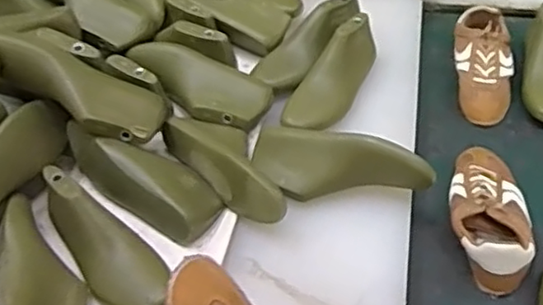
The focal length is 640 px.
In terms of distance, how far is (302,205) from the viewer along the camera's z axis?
86.2 cm

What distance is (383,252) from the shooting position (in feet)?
2.633

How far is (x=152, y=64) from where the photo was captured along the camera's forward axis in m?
0.983

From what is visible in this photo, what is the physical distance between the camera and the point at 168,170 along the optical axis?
884mm

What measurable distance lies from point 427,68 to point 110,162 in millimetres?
562

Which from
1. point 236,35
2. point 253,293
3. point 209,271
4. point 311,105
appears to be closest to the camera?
point 209,271

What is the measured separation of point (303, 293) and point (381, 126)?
0.315 m

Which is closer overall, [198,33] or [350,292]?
[350,292]

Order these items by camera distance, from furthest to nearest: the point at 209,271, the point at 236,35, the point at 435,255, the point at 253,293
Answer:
the point at 236,35
the point at 435,255
the point at 253,293
the point at 209,271

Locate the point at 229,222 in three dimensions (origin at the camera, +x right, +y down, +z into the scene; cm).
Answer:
(-5.4, 9.3, 84.7)

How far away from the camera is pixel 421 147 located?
97.0 cm

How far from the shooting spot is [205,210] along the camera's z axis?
85.3 cm

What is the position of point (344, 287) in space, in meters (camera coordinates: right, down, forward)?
(0.089, 0.165, 0.773)

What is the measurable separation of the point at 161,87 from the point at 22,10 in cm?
25.5

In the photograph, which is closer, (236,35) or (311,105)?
(311,105)

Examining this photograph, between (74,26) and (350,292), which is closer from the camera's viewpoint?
(350,292)

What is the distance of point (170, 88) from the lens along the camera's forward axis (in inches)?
37.82

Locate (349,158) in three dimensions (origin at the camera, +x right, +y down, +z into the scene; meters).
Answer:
(0.103, 0.008, 0.836)

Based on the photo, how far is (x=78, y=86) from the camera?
86.6cm

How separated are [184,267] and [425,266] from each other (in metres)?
0.470

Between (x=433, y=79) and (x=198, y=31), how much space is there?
40.2 centimetres

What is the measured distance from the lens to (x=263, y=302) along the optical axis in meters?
0.747

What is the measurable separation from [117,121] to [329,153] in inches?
11.00
